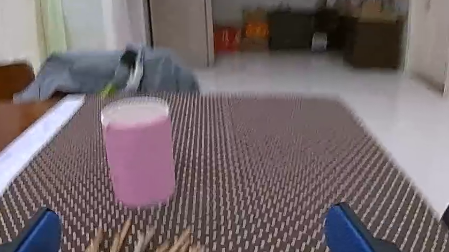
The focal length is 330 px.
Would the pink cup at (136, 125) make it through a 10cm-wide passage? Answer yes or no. yes
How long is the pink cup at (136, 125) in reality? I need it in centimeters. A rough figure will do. approximately 13cm
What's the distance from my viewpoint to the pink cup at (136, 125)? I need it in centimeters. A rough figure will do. approximately 34cm
